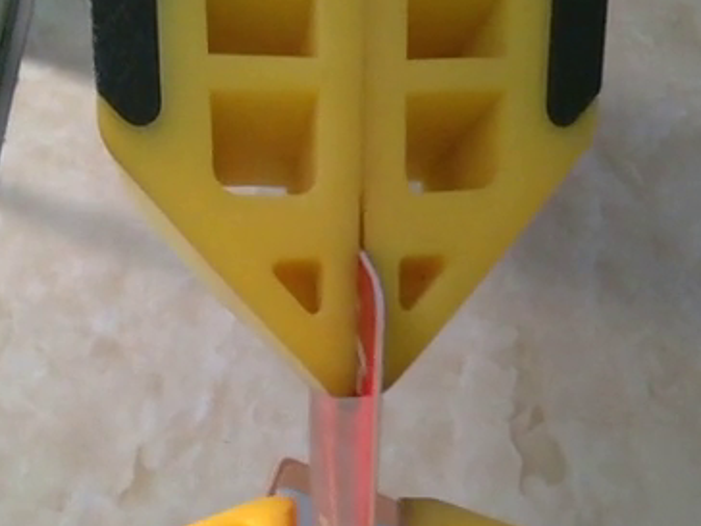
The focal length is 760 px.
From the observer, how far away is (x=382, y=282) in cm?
8.0

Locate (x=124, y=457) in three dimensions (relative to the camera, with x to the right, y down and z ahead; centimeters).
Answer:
(-10.1, 8.7, 33.9)

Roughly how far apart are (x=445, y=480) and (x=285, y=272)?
0.306 meters

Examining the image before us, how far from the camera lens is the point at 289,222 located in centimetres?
7.7

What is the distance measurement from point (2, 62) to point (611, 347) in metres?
0.370

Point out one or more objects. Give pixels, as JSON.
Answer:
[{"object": "red credit card", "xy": [347, 446]}]

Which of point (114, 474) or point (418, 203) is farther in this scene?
point (114, 474)

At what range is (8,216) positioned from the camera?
1.234 ft

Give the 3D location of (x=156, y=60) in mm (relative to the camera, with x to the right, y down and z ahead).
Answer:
(-19, -19, 72)

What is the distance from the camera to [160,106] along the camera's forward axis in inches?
2.87

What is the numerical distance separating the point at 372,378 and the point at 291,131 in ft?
0.092

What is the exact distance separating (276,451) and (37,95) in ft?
0.760

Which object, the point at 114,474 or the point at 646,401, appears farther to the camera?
the point at 646,401

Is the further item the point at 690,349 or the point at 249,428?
the point at 690,349

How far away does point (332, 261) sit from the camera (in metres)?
0.079

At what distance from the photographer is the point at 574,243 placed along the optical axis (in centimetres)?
43.8

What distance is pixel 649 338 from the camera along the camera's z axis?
420 millimetres

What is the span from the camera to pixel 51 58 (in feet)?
1.379
